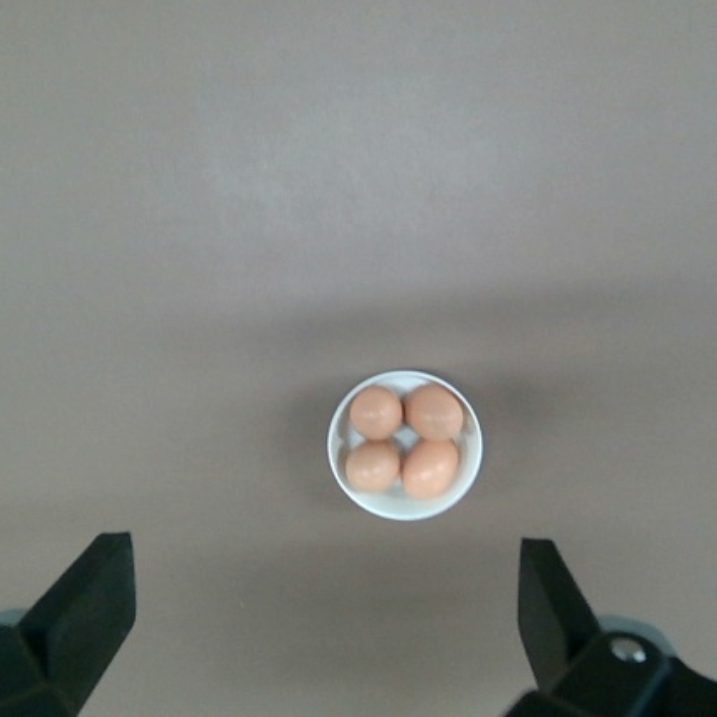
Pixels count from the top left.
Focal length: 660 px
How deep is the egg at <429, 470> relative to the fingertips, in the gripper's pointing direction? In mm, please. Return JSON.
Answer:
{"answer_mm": 335}
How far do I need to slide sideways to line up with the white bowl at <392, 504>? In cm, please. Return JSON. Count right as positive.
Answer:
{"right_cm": 2.8}
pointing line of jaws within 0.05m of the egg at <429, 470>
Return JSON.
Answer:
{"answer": false}
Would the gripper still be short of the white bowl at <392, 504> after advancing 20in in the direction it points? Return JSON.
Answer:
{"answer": false}
